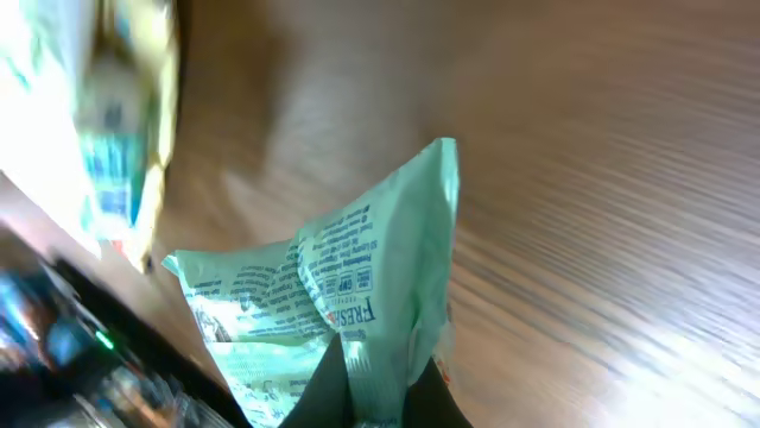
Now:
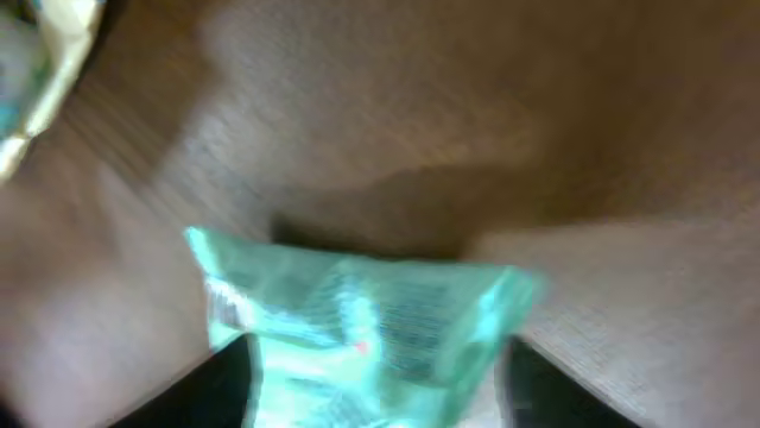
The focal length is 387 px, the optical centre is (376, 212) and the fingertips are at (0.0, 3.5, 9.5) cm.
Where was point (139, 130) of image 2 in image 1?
[240, 127]
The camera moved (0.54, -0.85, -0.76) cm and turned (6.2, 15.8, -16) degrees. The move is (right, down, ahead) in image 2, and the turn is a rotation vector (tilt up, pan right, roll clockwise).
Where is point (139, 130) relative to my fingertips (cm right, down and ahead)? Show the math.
In image 1: (240, 127)
Lens distortion: small
With the camera's turn undone = (240, 127) rotated by (-6.2, -15.8, 16) degrees = (139, 107)
Parallax in y = 107 − 130 = -23 px
Pixels from centre = 107 − 212 = -105 px
Depth = (focal length × move down − pixels from centre × move ahead) ÷ parallax = (387 × (-0.85) − (-105) × (-0.76)) ÷ (-23) = (-328.95 − 79.8) ÷ (-23) = -408.75 ÷ (-23) = 17.8 cm
Right of the camera = (x − centre x) × depth ÷ focal length = (139 − 376) × 17.8 ÷ 387 = -10.9 cm
Down from the camera = (y − centre y) × depth ÷ focal length = (130 − 212) × 17.8 ÷ 387 = -3.8 cm
From the fingertips = (right, down, depth) − fingertips = (-10.9, -3.8, 17.8) − (0.0, 3.5, 9.5) = (-10.9, -7.3, 8.3) cm
Would closing now pinch that exact spot? no
